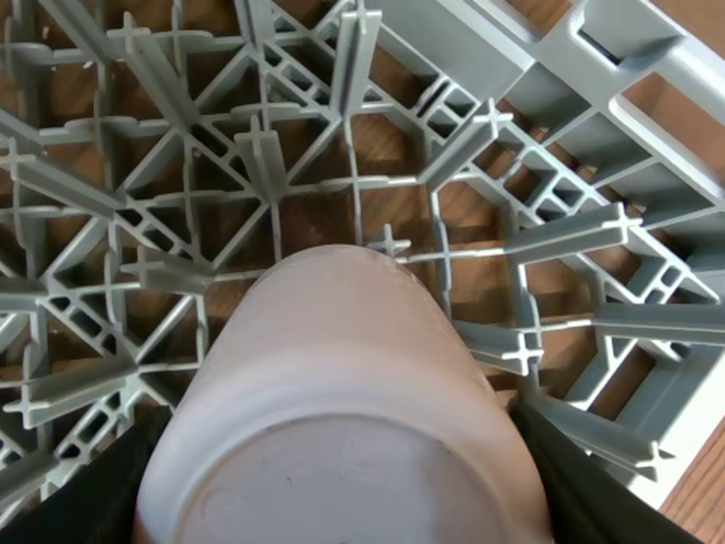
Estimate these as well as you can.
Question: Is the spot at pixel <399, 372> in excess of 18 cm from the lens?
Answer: no

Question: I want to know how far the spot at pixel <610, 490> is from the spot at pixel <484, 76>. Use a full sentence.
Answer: Measured in 3D, the distance from the spot at pixel <610, 490> to the spot at pixel <484, 76> is 18.9 cm.

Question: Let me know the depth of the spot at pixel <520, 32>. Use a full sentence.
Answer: The distance between the camera and the spot at pixel <520, 32> comes out to 19.2 cm.

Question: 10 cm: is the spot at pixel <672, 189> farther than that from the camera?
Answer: yes

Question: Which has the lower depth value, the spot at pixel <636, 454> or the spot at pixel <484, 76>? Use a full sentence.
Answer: Looking at the spot at pixel <636, 454> and the spot at pixel <484, 76>, what sits nearer the lens is the spot at pixel <636, 454>.

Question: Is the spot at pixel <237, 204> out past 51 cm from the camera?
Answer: no

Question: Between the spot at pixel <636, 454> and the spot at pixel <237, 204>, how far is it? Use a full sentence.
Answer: A string stretched from the spot at pixel <237, 204> to the spot at pixel <636, 454> would measure 18.4 cm.

